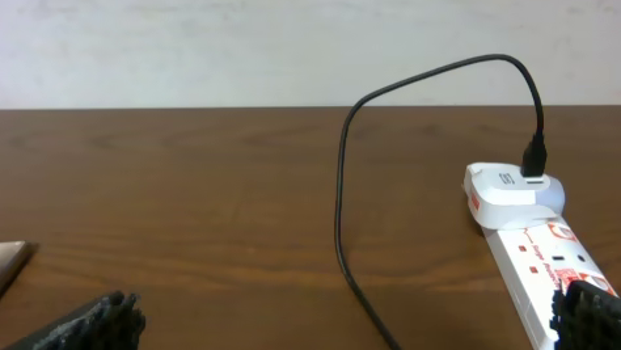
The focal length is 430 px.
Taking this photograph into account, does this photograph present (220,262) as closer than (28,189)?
Yes

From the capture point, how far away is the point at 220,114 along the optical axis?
0.613 meters

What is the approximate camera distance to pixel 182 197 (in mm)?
440

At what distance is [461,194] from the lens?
40.9 cm

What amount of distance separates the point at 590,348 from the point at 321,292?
0.815 ft

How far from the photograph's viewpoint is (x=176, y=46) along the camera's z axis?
587mm

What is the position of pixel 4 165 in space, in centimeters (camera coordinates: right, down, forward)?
(-36.2, -1.1, 52.3)

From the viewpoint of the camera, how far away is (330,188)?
43.6 centimetres

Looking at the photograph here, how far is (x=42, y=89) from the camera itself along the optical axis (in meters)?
0.636

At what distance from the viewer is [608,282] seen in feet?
0.988

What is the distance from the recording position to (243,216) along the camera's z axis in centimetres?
40.4

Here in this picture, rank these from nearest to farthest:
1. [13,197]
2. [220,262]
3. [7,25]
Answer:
[220,262]
[13,197]
[7,25]

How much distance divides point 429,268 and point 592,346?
0.256 m

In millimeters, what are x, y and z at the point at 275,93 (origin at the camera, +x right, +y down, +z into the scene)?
(-48, -116, 610)

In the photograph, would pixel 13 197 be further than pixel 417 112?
No

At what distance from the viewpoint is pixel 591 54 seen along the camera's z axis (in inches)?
21.58

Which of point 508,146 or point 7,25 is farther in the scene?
point 7,25

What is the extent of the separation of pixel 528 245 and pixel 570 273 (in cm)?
3.4

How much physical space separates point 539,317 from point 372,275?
0.118 meters

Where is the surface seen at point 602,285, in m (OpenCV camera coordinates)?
(0.197, 0.074, 0.274)

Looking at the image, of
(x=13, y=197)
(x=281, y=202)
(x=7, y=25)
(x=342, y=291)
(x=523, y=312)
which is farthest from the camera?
(x=7, y=25)

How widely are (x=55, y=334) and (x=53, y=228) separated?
39.1 cm

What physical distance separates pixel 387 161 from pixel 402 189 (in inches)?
2.23
